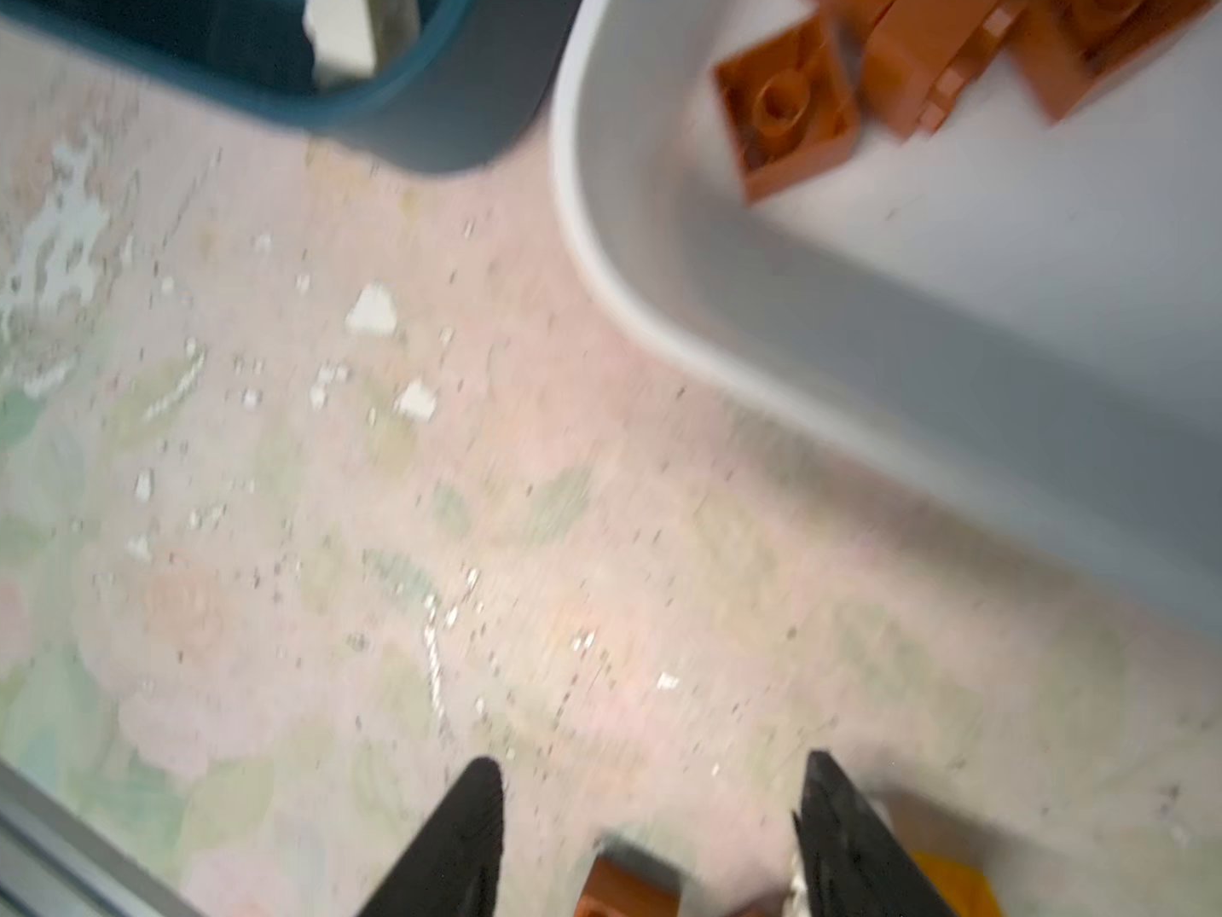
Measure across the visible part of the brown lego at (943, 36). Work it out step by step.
Real size ≈ 2.9 cm
Edge pixels: (894, 2), (986, 66)
Apparent size = √((986 - 894)² + (66 - 2)²) = 112 px
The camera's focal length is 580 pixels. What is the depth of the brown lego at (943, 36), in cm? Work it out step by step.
Distance from the camera = focal length × real size / apparent size = 580 × 2.9 / 112 = 15.0 cm
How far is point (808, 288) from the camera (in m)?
0.178
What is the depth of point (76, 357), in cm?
24.5
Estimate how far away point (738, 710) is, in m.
0.191
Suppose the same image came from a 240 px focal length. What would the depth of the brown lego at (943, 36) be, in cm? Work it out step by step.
Distance from the camera = focal length × real size / apparent size = 240 × 2.9 / 112 = 6.2 cm
